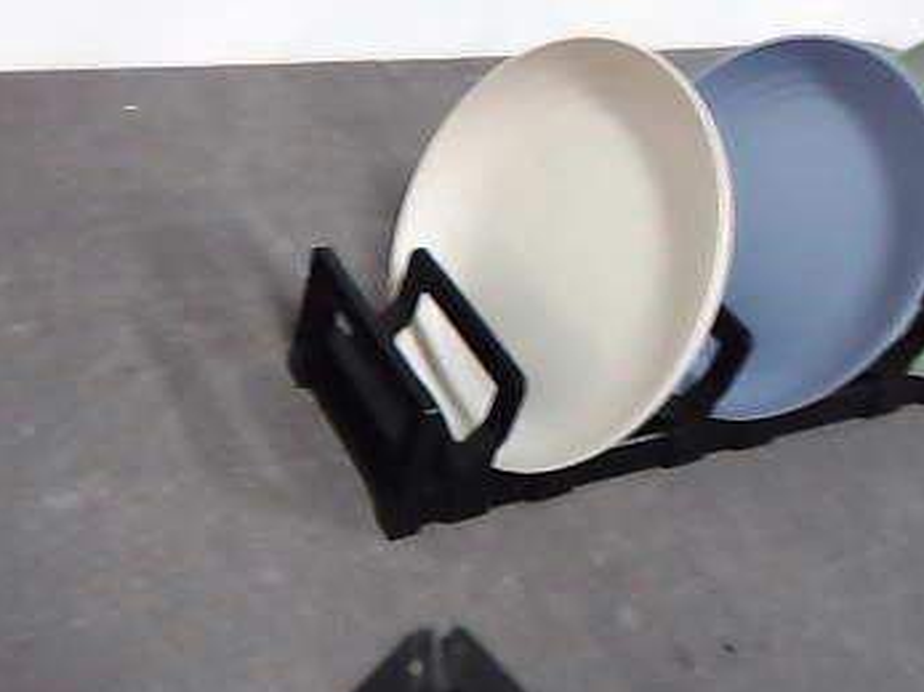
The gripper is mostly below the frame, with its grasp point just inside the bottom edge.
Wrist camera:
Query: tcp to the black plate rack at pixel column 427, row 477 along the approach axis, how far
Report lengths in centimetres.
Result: Still 37.3 centimetres.
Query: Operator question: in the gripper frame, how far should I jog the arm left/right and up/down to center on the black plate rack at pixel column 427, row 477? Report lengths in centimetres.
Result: It's 0.5 centimetres left and 13.6 centimetres down.
